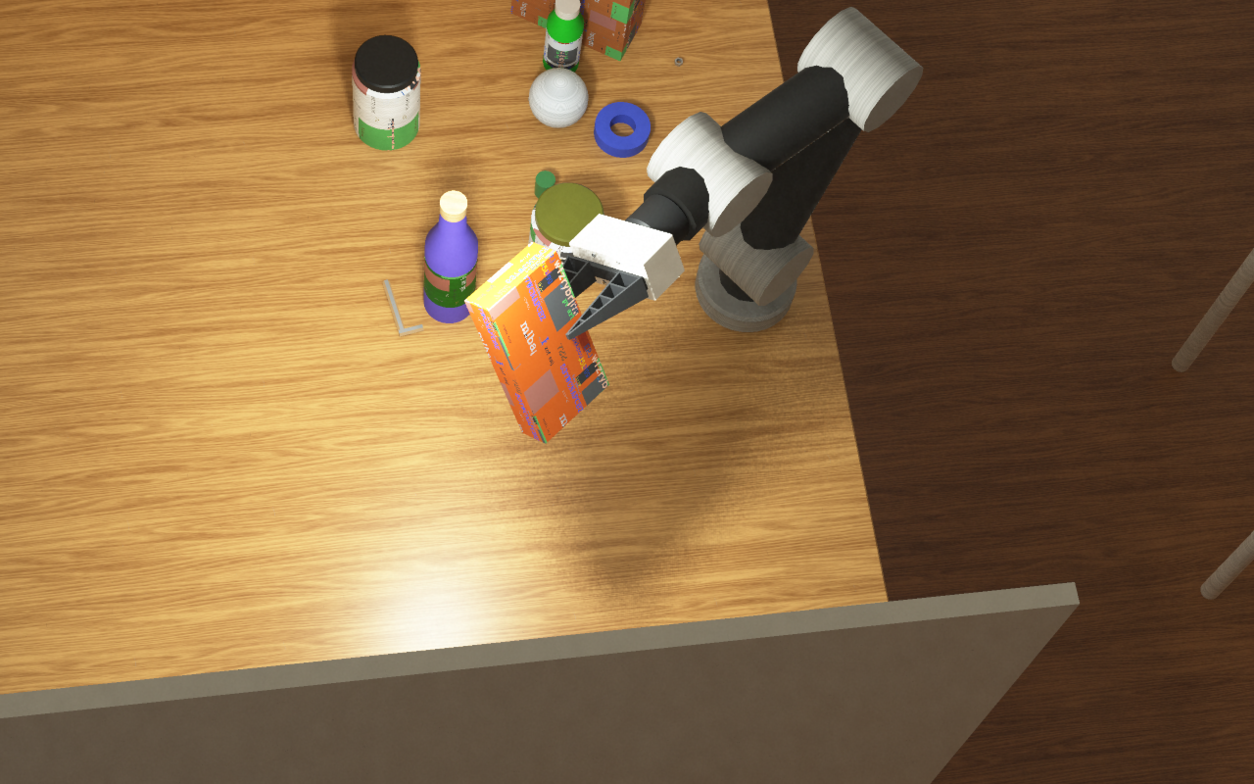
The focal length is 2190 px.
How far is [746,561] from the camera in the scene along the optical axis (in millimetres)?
2489

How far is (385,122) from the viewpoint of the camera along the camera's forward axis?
260.7 centimetres

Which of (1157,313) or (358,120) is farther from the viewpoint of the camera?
(1157,313)

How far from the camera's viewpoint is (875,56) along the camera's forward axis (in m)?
2.292

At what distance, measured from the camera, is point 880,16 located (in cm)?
370.4

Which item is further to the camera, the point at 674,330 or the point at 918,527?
the point at 918,527

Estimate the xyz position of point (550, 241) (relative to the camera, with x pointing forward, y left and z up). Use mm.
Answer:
(2543, 89, 174)

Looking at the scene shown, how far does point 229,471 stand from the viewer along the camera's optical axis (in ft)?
8.120

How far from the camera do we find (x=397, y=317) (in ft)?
8.430

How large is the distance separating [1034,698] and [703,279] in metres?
0.984

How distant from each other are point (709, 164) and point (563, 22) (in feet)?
1.498

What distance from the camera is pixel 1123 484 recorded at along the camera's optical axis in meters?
3.373

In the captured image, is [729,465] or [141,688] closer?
[141,688]

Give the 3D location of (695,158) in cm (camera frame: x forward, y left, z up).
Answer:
(228.1, -7.1, 24.3)

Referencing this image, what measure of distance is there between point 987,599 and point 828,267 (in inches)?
64.85

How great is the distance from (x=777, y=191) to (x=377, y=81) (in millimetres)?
489

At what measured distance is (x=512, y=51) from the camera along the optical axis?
2.751 metres
